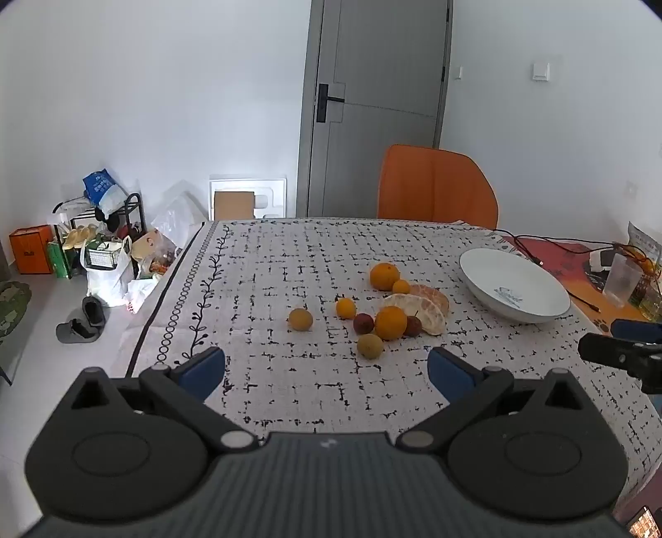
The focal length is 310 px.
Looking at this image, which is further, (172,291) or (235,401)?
(172,291)

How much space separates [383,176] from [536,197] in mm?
736

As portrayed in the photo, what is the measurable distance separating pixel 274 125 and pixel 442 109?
105.6cm

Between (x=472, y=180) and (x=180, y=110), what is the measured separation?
1570 mm

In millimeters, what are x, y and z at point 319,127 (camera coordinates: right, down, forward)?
(-51, -858, 1636)

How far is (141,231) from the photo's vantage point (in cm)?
171.4

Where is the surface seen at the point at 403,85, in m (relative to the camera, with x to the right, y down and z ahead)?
(0.451, -1.152, 1.566)

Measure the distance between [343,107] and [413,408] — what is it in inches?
68.01

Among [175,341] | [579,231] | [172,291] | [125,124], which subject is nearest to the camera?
[175,341]

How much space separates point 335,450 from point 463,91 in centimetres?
193.3

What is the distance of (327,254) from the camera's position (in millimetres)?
515

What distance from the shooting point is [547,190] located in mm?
976

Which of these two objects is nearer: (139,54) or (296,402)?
(296,402)

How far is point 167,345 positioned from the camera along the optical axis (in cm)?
30.0

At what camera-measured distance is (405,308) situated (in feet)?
1.260

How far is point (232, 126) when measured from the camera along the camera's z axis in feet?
5.111

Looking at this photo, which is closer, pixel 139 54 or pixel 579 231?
pixel 579 231

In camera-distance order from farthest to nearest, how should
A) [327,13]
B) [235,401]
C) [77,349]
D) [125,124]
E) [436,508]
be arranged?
[125,124], [327,13], [77,349], [235,401], [436,508]

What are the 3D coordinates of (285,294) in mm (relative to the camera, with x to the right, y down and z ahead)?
(-56, 24, 401)

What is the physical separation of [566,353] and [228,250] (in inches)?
21.93

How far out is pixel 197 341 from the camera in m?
0.316

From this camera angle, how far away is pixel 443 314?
1.273 feet

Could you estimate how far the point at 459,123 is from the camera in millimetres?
1534
